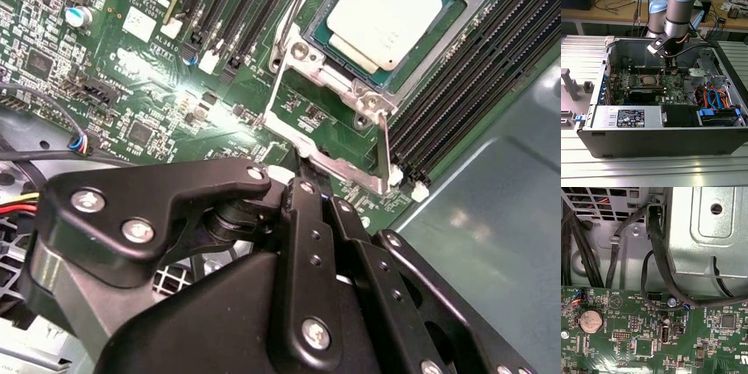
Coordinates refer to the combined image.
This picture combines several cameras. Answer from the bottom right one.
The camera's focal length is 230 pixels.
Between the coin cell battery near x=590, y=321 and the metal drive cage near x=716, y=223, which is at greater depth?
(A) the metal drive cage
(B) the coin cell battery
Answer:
(B) the coin cell battery
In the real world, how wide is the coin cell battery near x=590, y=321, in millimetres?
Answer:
22 mm
